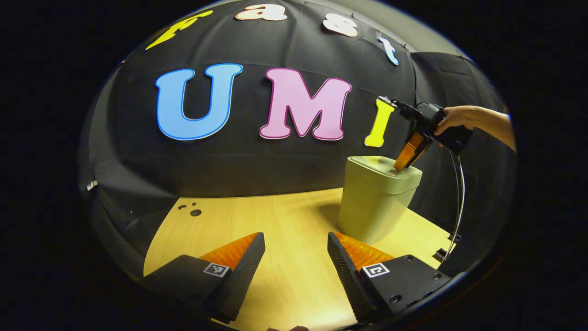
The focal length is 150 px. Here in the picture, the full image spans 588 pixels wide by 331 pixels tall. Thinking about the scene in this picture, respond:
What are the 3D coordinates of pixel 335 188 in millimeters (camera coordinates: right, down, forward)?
(217, 106, 762)

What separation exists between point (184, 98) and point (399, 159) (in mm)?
679

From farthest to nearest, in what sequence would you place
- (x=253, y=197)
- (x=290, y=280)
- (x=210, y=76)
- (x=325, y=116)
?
(x=253, y=197)
(x=325, y=116)
(x=210, y=76)
(x=290, y=280)

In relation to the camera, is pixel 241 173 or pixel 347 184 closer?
pixel 347 184

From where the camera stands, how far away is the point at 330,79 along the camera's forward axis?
1.524 ft

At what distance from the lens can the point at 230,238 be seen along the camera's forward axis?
15.23 inches

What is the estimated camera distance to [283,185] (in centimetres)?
64.2

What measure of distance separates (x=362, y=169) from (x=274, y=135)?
0.32 m

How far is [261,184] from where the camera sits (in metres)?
0.61

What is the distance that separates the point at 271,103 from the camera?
44.7 cm

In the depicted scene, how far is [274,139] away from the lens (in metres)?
0.52

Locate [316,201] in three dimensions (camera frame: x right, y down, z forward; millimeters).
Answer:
(101, 159, 654)

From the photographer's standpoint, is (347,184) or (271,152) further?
(271,152)

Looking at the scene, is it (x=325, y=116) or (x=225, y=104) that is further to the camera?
(x=325, y=116)

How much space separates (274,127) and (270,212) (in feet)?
1.19

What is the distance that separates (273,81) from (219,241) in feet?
2.02

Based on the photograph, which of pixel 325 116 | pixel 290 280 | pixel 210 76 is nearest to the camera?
pixel 290 280

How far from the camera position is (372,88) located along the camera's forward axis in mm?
532

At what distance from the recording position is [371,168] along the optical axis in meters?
0.34

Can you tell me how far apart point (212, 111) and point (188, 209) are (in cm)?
45.1

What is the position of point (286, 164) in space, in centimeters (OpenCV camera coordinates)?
(-3.1, -2.8, 59.1)

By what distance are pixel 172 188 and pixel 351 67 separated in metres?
0.99

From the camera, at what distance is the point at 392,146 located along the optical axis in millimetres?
717
